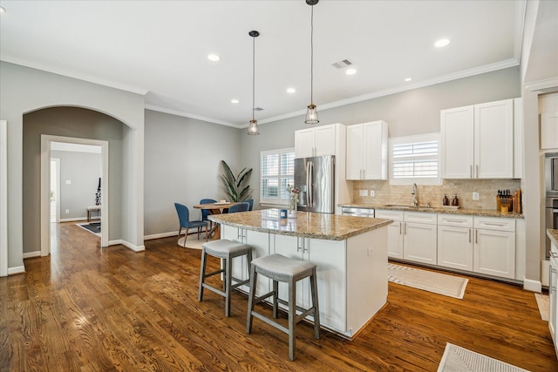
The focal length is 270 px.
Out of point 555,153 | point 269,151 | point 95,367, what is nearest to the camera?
point 95,367

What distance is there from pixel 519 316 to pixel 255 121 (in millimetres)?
3540

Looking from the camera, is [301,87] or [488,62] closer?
[488,62]

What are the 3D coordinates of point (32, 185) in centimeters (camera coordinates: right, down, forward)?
(-418, -1, 451)

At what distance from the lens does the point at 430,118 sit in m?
4.39

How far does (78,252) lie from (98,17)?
4.15 metres

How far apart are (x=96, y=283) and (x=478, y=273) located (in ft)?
16.5

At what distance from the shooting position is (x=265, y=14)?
274 centimetres

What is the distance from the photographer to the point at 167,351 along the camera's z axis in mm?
2057

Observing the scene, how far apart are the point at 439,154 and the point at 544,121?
1285 millimetres

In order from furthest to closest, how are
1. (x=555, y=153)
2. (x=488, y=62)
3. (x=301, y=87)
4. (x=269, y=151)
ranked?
(x=269, y=151) > (x=301, y=87) > (x=488, y=62) > (x=555, y=153)

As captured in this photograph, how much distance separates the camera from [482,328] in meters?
2.36

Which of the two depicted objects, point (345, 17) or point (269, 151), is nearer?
point (345, 17)

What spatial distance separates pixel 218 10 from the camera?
2.68m

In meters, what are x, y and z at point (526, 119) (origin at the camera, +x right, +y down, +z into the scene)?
(2.95, -0.79, 3.17)

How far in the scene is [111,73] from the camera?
4195 mm

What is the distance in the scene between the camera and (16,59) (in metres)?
3.68

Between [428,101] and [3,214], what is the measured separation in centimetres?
656

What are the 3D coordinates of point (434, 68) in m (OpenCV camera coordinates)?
(2.32, -1.75, 3.95)

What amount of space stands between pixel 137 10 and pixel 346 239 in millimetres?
3009

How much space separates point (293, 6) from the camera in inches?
103

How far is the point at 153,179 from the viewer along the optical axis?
6016 mm

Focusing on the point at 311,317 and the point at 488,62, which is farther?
the point at 488,62
